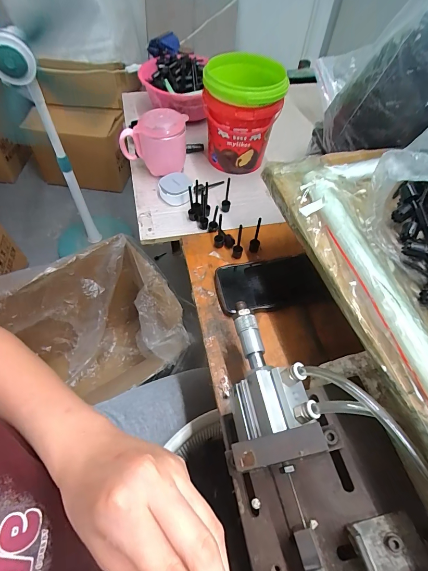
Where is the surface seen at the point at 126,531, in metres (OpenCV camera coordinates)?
(-0.043, 0.122, 0.150)

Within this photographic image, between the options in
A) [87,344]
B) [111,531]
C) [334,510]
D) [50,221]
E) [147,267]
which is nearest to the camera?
[111,531]

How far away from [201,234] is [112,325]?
679 mm

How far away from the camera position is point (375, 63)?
1.188 feet

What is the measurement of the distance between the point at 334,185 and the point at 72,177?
102.7 cm

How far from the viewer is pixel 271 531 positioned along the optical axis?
0.26 meters

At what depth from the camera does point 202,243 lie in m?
0.47

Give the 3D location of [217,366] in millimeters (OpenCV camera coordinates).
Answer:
(5, 97, 366)

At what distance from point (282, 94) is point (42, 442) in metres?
0.53

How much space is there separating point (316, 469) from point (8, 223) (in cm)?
166.8

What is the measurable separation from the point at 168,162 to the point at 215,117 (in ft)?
0.35

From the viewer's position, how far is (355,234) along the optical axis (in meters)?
0.29

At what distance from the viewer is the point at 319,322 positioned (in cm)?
41.0

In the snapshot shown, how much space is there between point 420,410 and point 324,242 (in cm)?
16.2

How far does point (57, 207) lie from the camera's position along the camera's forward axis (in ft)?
4.72

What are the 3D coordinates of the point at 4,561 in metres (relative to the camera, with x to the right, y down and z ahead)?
(-0.120, 0.159, 0.175)

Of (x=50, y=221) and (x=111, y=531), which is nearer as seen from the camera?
(x=111, y=531)

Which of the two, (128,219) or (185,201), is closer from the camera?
(185,201)

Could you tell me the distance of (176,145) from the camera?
19.89 inches

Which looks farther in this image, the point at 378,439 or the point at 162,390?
the point at 162,390

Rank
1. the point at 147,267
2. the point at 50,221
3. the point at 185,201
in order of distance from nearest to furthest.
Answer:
the point at 185,201 < the point at 147,267 < the point at 50,221

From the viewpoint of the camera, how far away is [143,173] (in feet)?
1.86

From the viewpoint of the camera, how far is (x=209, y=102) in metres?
0.49
